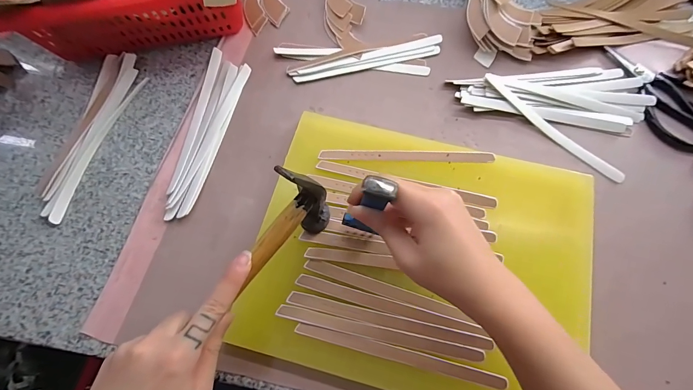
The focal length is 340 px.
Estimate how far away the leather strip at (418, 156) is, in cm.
40.2
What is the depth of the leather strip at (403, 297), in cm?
34.1
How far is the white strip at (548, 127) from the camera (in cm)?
41.9
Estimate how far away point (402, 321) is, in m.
0.33
